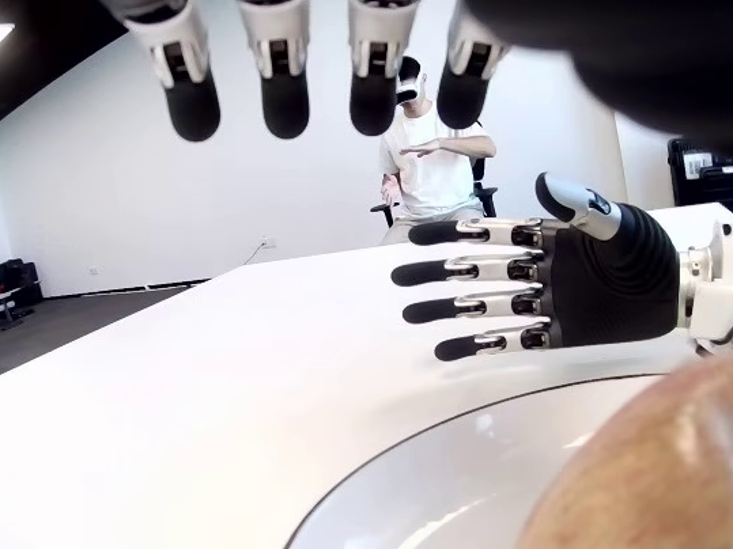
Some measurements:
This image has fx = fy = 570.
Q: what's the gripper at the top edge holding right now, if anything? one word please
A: nothing
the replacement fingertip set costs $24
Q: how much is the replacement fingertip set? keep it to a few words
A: $24
Q: From the camera, how far is the plate at (380, 522), in cm? Answer in a sentence.
A: The depth is 16.6 centimeters.
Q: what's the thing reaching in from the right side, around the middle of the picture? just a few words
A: a black and silver robotic hand
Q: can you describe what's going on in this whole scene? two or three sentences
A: two robotic hands with black fingertips are over a white table, one reaching in from the top and the other from the right. a rounded, reddish-tan object sits close to the camera by a white plate at the bottom right. in the background, someone in a white t-shirt and a vr headset sits in a chair against a white wall with their arms raised.
